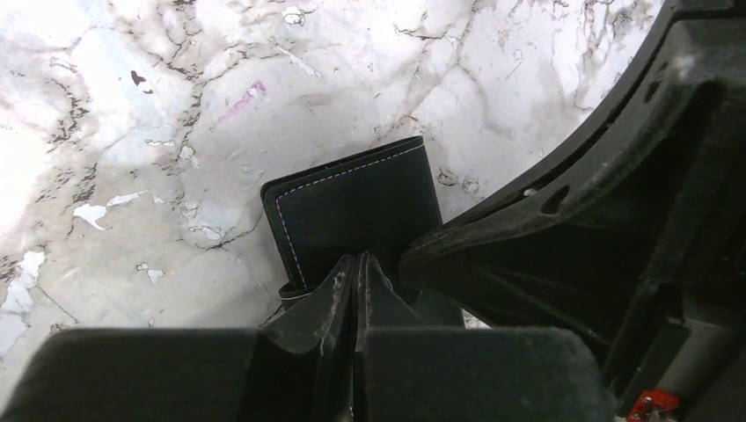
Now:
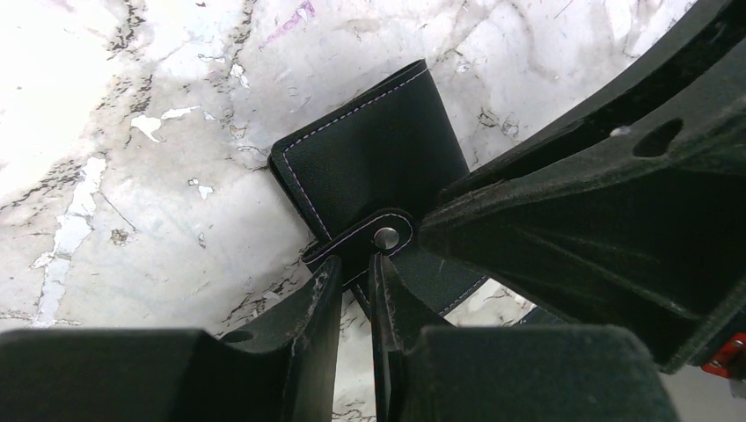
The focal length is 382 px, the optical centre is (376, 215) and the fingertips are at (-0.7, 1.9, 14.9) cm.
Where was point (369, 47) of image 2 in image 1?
[323, 120]
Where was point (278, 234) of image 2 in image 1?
[236, 312]
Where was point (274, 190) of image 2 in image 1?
[231, 266]
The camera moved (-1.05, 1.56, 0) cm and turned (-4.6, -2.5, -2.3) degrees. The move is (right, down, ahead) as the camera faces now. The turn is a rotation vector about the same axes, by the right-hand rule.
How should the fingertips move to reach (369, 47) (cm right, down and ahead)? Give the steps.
In image 1: (323, 120)
Lens distortion: small
With the camera's turn undone = (323, 120) rotated by (4.6, 2.5, 2.3) degrees = (343, 85)
Shift in y = 85 - 47 = 38 px
Pixels from centre = 85 - 215 = -130 px
Depth = (focal length × move down - pixels from centre × move ahead) / shift = (382 × 1.56 - (-130) × 0) / 38 = (595.92 - 0) / 38 = 595.92 / 38 = 15.7 cm
Right of the camera = (x - centre x) × depth / focal length = (369 - 376) × 15.7 / 382 = -0.3 cm
Down from the camera = (y - centre y) × depth / focal length = (47 - 215) × 15.7 / 382 = -6.9 cm
Offset = (right, down, depth) - fingertips = (-0.3, -6.9, 15.7) - (-0.7, 1.9, 14.9) = (0.4, -8.8, 0.8) cm
Would closing now pinch that exact spot? no
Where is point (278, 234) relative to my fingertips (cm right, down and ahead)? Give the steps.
In image 1: (236, 312)
Lens distortion: small
With the camera's turn undone = (236, 312) rotated by (4.6, 2.5, 2.3) degrees = (254, 274)
Shift in y = 274 - 234 = 40 px
Pixels from centre = 274 - 215 = 59 px
Depth = (focal length × move down - pixels from centre × move ahead) / shift = (382 × 1.56 - 59 × 0) / 40 = (595.92 - 0) / 40 = 595.92 / 40 = 14.9 cm
Right of the camera = (x - centre x) × depth / focal length = (278 - 376) × 14.9 / 382 = -3.8 cm
Down from the camera = (y - centre y) × depth / focal length = (234 - 215) × 14.9 / 382 = 0.7 cm
Offset = (right, down, depth) - fingertips = (-3.8, 0.7, 14.9) - (-0.7, 1.9, 14.9) = (-3.1, -1.2, 0.0) cm
Would closing now pinch that exact spot? maybe
